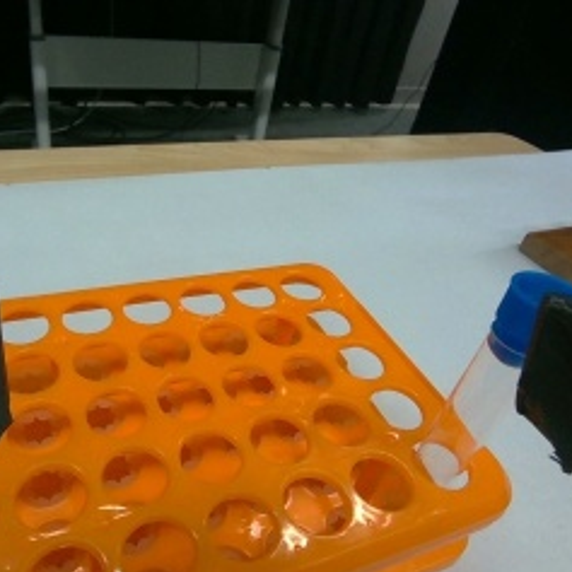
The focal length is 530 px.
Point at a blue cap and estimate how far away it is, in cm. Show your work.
Pixel: (515, 327)
Opposite edges: (493, 346), (555, 277)
Size in pixels = √((555 − 493)² + (346 − 277)²) = 93 px
Real size ≈ 1.9 cm
Distance from the camera = focal length × real size / size in pixels = 530 × 1.9 / 93 = 10.8 cm
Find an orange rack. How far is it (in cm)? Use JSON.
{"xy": [225, 406], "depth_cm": 16.7}
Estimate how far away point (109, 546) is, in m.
0.128
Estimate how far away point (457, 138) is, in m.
0.614
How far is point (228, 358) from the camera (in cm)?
18.4
